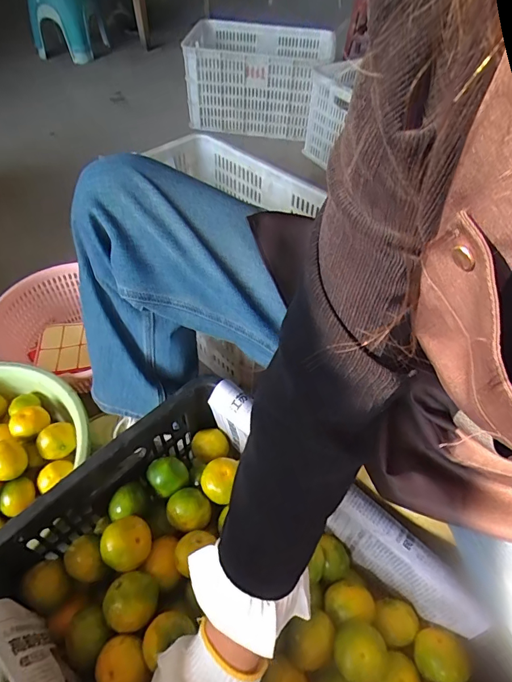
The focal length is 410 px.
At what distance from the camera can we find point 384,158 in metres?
0.208

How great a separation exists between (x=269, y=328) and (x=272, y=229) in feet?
0.350

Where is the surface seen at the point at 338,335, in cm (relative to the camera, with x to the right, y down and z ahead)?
(5.2, -0.4, 25.8)

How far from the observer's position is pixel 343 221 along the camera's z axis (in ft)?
0.793

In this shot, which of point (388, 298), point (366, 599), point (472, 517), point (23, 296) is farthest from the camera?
point (23, 296)

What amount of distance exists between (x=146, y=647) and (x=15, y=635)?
12.0 centimetres

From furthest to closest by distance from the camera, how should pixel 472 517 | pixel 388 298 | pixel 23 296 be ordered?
1. pixel 23 296
2. pixel 472 517
3. pixel 388 298

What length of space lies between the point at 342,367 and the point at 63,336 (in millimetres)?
806

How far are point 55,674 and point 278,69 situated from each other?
5.165ft

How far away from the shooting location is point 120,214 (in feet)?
1.375

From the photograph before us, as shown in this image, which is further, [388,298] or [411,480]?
[411,480]

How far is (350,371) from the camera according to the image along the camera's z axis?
0.877 feet

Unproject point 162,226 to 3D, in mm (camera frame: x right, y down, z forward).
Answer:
(-96, -117, 417)

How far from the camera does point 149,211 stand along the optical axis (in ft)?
1.357

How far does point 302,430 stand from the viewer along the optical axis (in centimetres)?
28.8

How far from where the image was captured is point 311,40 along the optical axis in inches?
58.90

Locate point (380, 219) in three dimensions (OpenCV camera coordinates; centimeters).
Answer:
(6.9, -6.7, 22.7)

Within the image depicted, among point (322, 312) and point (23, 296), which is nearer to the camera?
point (322, 312)

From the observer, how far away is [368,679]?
0.412 m

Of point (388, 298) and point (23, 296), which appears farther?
point (23, 296)

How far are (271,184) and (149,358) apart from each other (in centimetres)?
51.8

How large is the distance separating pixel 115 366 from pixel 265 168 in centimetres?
57.2

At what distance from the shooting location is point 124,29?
190.9 cm
